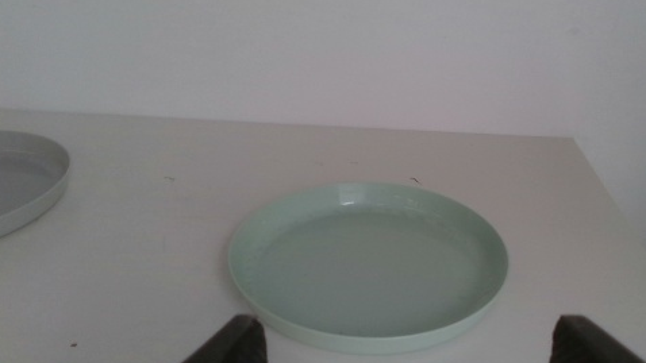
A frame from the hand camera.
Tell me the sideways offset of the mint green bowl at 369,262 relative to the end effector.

1.5 centimetres left

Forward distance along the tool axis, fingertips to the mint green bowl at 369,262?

28.4 centimetres

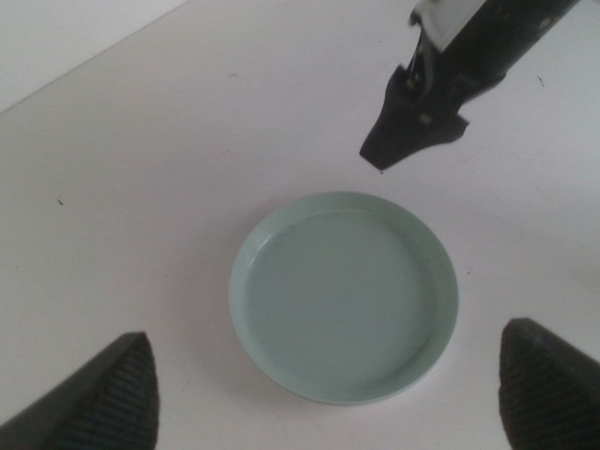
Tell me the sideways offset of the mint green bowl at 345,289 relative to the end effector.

2.4 centimetres right

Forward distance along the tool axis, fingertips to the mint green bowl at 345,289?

33.9 centimetres

